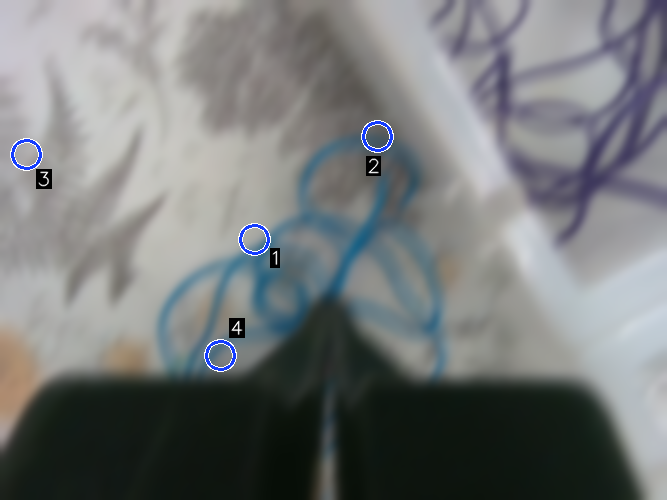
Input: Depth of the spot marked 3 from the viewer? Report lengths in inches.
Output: 6.3 inches
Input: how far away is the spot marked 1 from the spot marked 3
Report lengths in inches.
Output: 3.8 inches
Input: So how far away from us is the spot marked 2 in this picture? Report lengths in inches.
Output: 6.3 inches
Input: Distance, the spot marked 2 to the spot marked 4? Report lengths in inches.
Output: 4.3 inches
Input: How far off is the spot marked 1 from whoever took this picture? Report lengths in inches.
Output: 6.5 inches
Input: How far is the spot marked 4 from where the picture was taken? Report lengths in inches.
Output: 6.6 inches
